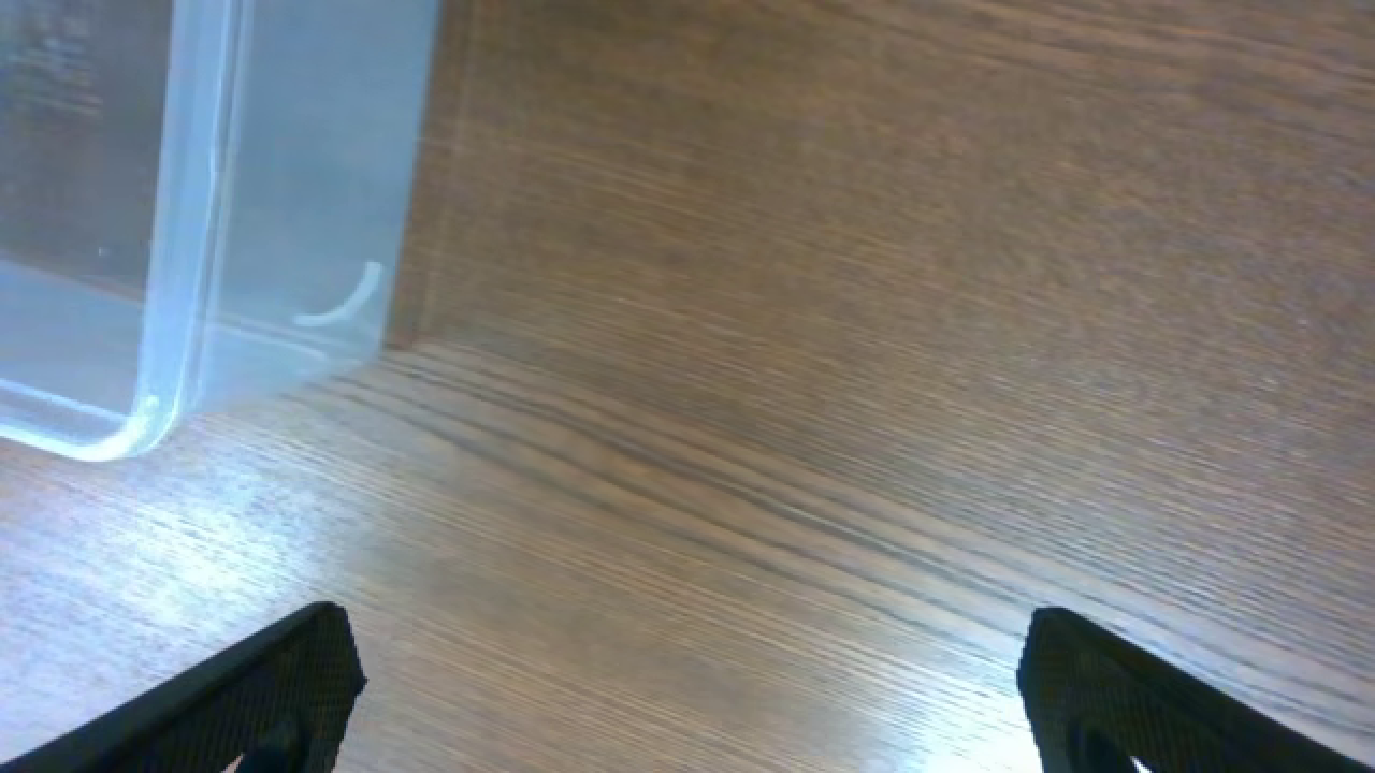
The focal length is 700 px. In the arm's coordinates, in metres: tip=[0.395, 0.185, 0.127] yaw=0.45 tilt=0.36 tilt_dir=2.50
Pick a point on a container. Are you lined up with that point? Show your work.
Container: at (211, 117)
Going straight down, the gripper lands at: (754, 445)
Offset right in the picture ≈ -0.101 m
Offset up in the picture ≈ 0.082 m
Picture right, in the arm's axes = (cos(yaw), sin(yaw)) = (cos(0.45), sin(0.45)) = (0.900, 0.435)
Picture up, in the arm's axes = (-sin(yaw), cos(yaw)) = (-0.435, 0.900)
Move = offset right * picture right + offset up * picture up = -0.101 * (0.900, 0.435) + 0.082 * (-0.435, 0.900) = (-0.127, 0.030) m
New position = tip + move = (0.395, 0.185) + (-0.127, 0.030) = (0.268, 0.215) m
Length of the move = sqrt((-0.127)^2 + 0.030^2) = 0.130 m
Lined up (within 0.02 m)? 0.130 >= 0.02, so no
